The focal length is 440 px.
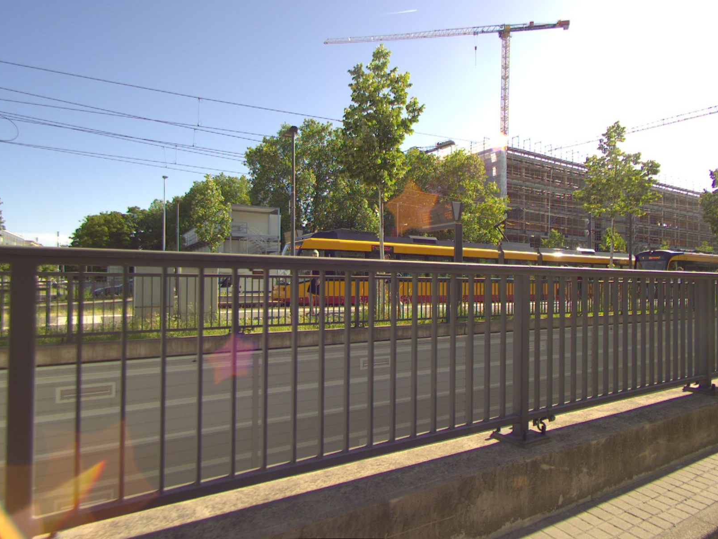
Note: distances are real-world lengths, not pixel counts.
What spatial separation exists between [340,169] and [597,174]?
11.2 meters

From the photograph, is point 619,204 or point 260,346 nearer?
point 260,346

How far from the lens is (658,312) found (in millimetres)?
3731

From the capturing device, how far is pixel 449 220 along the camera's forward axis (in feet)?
45.1

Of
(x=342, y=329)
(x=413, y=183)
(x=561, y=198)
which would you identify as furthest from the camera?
(x=561, y=198)

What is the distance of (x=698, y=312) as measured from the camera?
13.1 ft

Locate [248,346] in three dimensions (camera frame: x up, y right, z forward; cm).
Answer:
(-129, -193, 759)

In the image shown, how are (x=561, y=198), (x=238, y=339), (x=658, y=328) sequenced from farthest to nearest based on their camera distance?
(x=561, y=198) > (x=238, y=339) > (x=658, y=328)

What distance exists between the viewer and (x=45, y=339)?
265 inches

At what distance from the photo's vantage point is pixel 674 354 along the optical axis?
12.5ft

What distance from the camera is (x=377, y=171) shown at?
32.8ft

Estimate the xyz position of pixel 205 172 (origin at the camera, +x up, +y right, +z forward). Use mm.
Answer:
(5054, -8318, 23694)

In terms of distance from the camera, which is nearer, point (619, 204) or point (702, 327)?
point (702, 327)

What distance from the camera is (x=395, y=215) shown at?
51988 mm

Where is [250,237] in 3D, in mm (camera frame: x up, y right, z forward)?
(3130, -11270, 45364)

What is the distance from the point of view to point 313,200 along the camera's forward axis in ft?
184

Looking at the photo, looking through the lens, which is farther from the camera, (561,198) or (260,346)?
(561,198)

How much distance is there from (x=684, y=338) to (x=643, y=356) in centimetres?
69

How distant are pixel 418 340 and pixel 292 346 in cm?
289

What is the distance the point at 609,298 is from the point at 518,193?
235 ft

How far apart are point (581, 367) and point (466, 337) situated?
15.4 feet

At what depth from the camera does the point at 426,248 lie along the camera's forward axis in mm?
22119

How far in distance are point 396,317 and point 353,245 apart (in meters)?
9.97
